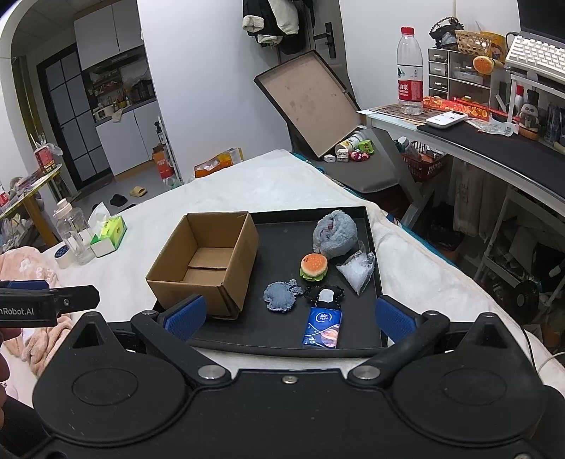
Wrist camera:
- the blue tissue pack grasp width (cm): 5.1
- measured depth of the black tray (cm): 42.4
